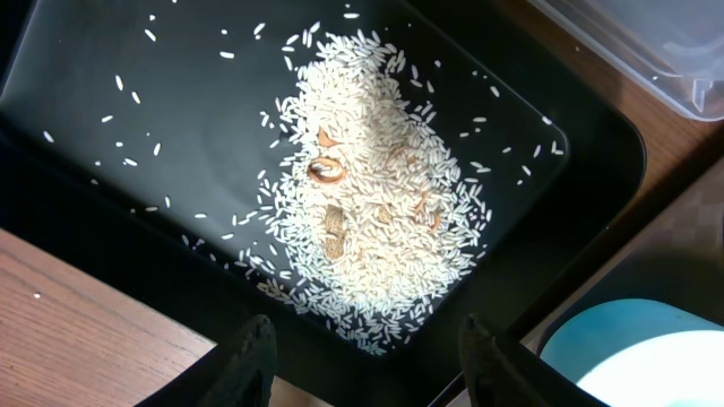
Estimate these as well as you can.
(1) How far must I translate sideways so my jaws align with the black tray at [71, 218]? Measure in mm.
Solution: 141mm to the left
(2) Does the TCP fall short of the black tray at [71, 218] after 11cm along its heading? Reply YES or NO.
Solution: NO
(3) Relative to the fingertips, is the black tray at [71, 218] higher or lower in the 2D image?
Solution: higher
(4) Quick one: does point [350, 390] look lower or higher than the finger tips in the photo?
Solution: lower
